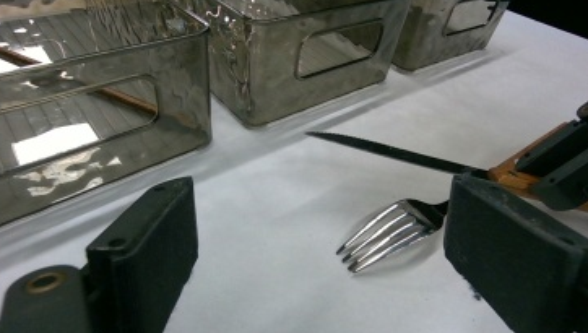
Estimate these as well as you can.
How much distance separates the camera from pixel [247, 215]?
Its depth is about 8 in.
please estimate depth for pixel [268, 192]
8 in from the camera.
I need the actual distance from pixel [143, 86] to pixel [268, 192], not the on-screen one.
Around 5 in, point to point.
need distance pixel [247, 215] to pixel [286, 64]
Estimated: 4 in.
which is deeper pixel [431, 51] or pixel [43, 276]
pixel [431, 51]
Tell which is farther away: pixel [143, 86] or pixel [408, 153].
Probably pixel [143, 86].
What distance separates pixel [43, 276] from pixel [408, 153]?
roughly 8 in
How far off is pixel [286, 64] from whoever took this picture?
Roughly 9 in from the viewpoint.
